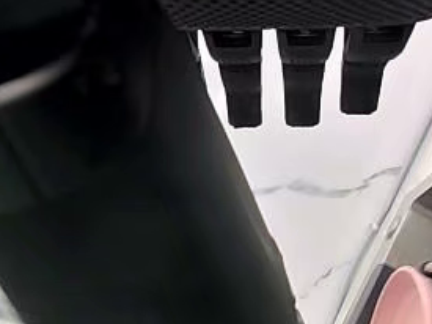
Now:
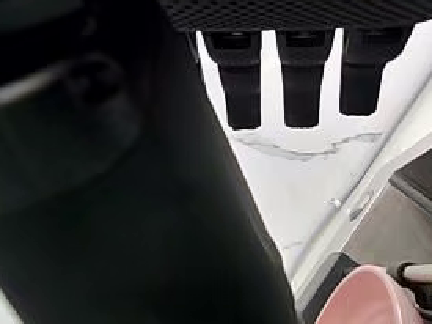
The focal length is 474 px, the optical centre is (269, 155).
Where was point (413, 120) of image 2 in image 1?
[430, 147]
